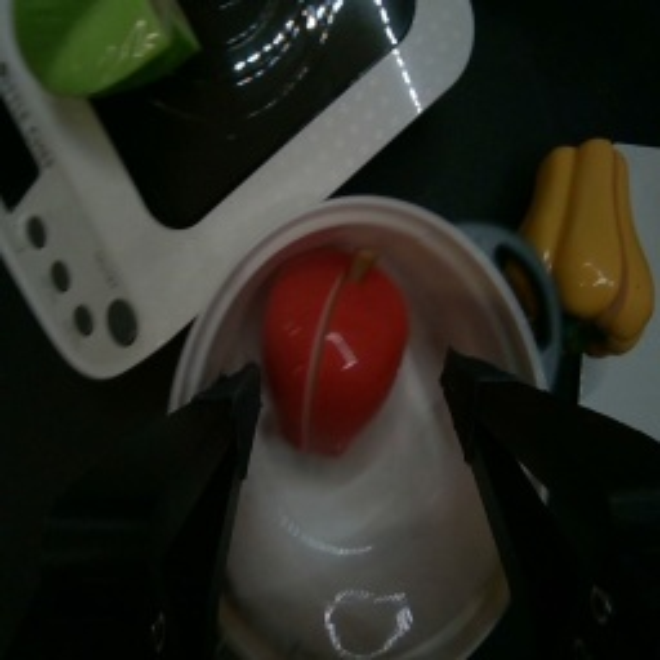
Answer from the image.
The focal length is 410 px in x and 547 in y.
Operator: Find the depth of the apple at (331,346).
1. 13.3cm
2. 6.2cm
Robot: 1
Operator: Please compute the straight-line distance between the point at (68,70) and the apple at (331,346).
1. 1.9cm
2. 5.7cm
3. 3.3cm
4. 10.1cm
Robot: 4
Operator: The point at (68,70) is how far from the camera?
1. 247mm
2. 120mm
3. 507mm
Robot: 2
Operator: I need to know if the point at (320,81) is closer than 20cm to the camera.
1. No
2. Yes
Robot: 2
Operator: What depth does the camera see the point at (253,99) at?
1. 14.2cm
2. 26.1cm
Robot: 1
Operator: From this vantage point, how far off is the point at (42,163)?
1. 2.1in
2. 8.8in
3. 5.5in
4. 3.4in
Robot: 3
